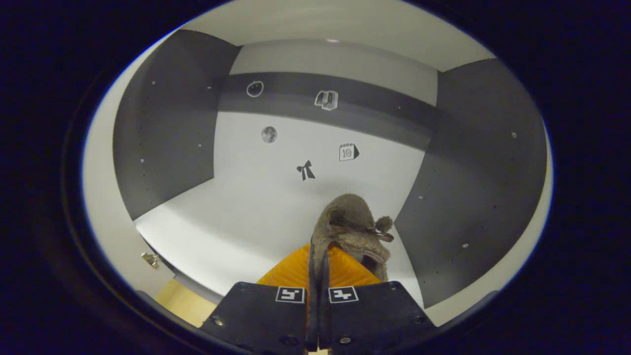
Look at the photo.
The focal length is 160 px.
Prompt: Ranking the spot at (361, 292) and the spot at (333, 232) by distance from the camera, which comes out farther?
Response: The spot at (333, 232).

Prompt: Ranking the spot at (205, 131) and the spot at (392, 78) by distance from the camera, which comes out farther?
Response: The spot at (205, 131).

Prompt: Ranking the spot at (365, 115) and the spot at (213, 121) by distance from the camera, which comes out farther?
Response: The spot at (213, 121).

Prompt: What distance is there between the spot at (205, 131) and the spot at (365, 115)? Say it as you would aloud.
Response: Thirty-five centimetres.

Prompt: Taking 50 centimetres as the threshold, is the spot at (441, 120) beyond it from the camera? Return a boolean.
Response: False

